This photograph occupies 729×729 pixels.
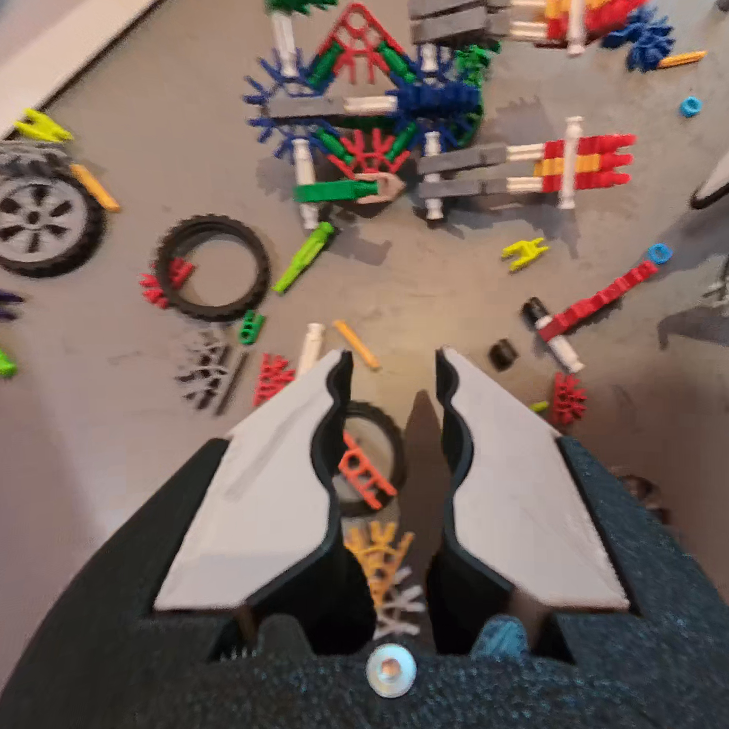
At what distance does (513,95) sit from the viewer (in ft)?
0.71

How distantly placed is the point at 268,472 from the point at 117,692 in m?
0.04

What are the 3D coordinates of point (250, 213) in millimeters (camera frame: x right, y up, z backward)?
(-47, 65, -198)

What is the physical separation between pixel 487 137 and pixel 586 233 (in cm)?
6.7

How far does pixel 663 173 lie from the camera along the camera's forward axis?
0.21 metres

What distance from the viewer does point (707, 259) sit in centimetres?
19.4

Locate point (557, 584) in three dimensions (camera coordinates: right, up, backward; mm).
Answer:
(30, -34, -60)

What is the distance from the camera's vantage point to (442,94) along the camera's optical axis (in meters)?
0.17

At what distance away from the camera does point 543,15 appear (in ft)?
0.57

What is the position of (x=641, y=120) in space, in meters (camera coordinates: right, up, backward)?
(0.142, 0.122, -0.214)

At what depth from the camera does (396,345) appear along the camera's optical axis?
18.3 cm

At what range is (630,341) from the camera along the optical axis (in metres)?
0.18

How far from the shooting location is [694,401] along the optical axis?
17.6 centimetres

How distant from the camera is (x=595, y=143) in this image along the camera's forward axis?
167 millimetres
